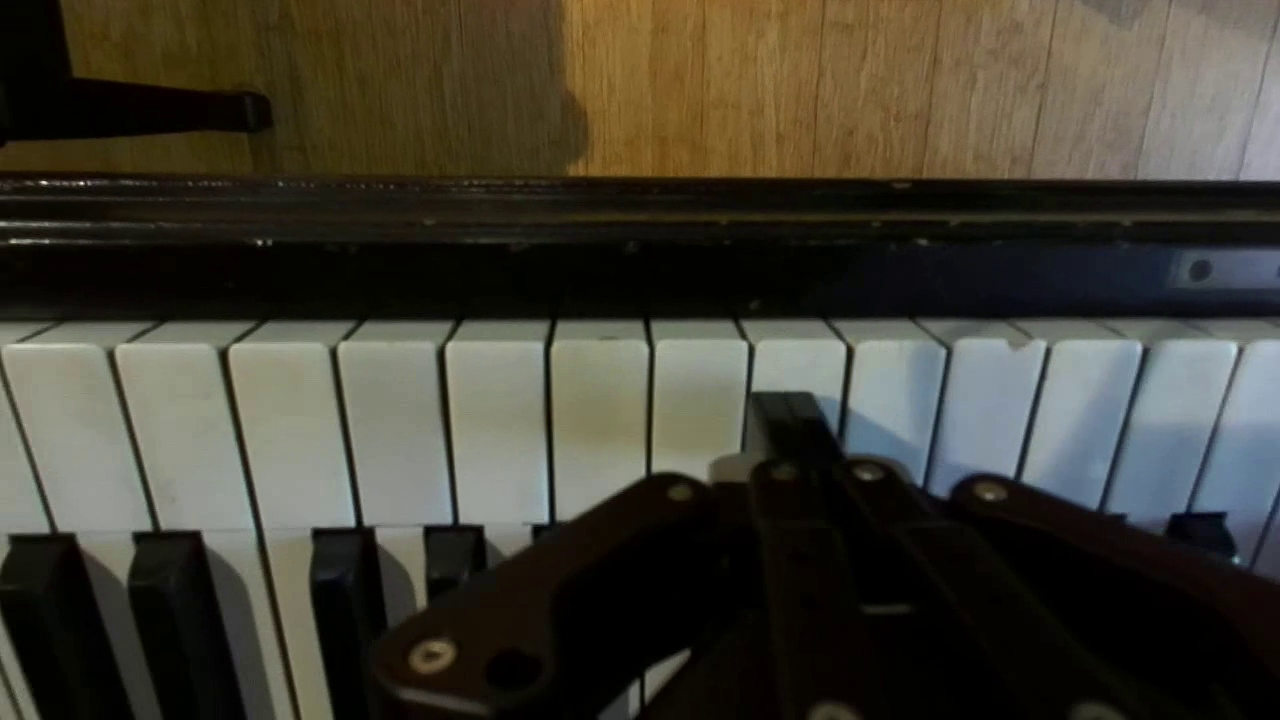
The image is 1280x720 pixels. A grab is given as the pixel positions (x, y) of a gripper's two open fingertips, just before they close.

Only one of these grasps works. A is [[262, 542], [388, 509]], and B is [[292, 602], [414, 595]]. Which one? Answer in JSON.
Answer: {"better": "B", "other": "slips"}

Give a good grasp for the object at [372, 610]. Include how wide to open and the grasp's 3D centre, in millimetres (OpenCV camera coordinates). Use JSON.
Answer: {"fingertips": [[279, 588], [421, 581]], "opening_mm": 35, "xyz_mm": [-73, 55, 181]}

